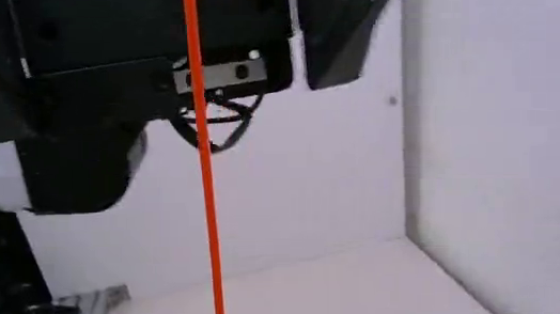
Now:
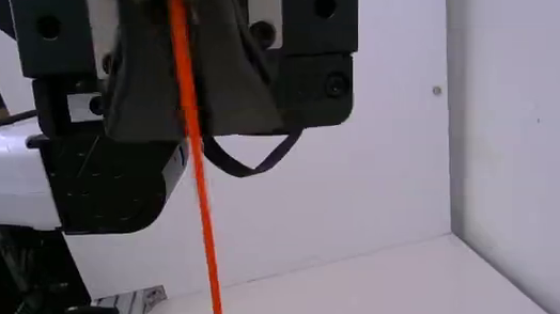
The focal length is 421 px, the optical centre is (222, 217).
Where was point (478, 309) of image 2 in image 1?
[426, 307]
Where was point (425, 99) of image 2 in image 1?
[380, 109]
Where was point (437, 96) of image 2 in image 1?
[392, 106]
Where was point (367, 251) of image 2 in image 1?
[326, 253]
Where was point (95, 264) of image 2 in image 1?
[58, 262]
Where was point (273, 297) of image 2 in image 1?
[234, 296]
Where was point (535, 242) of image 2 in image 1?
[478, 246]
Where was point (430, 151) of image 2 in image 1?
[386, 158]
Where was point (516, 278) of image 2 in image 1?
[462, 279]
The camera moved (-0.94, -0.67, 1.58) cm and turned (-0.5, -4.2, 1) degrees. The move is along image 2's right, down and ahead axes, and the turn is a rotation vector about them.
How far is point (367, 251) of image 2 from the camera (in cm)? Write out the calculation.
Match in image 1: (326, 253)
Lens distortion: small
Corrected for the turn = (326, 253) rotated by (0.5, 4.2, -1) degrees = (360, 248)
Disparity in x = 360 - 367 = -7 px, too small to triangulate
Depth ≈ 88.8 cm
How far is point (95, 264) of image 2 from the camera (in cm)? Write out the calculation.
Match in image 1: (58, 262)
Lens distortion: small
Corrected for the turn = (58, 262) rotated by (0.5, 4.2, -1) degrees = (93, 260)
Disparity in y = 260 - 264 = -4 px, too small to triangulate
Depth ≈ 86.7 cm
